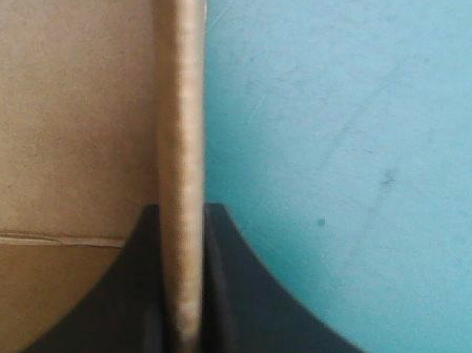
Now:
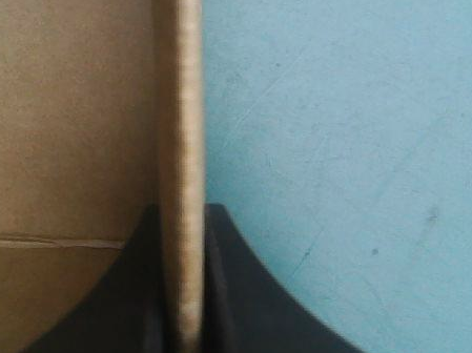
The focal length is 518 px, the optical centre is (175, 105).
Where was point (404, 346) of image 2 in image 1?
[356, 321]
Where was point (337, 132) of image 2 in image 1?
[278, 88]
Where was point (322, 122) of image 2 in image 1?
[259, 77]
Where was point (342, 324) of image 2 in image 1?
hidden
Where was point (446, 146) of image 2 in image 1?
[405, 98]
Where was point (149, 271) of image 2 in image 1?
on the gripper
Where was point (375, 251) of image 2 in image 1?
[322, 221]
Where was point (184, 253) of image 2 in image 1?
moved
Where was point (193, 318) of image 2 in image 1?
moved
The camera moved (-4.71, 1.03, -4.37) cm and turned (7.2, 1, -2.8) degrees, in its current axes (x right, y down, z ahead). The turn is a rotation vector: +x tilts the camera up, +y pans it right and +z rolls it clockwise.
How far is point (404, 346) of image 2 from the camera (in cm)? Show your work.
Same point in image 1: (356, 321)
Lens distortion: small
Corrected for the turn = (356, 321) rotated by (-7.2, -1, 2.8) degrees = (344, 410)
Disparity in y = 410 - 346 = 64 px
Pixels from centre = 410 - 105 = 305 px
Depth = (focal length · move down - pixels from centre · move ahead) / disparity = (518 · 1.03 - 305 · (-4.37)) / 64 = (533.54 - (-1332.85)) / 64 = 1866.39 / 64 = 29.2 cm
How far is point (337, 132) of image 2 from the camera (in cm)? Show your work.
Same point in image 1: (278, 88)
Lens distortion: small
Corrected for the turn = (278, 88) rotated by (-7.2, -1, 2.8) degrees = (268, 158)
Disparity in x = 268 - 337 = -69 px
Pixels from centre = 268 - 175 = 93 px
Depth = (focal length · move right - pixels from centre · move ahead) / disparity = (518 · (-4.71) - 93 · (-4.37)) / (-69) = (-2439.78 - (-406.41)) / (-69) = -2033.37 / (-69) = 29.5 cm
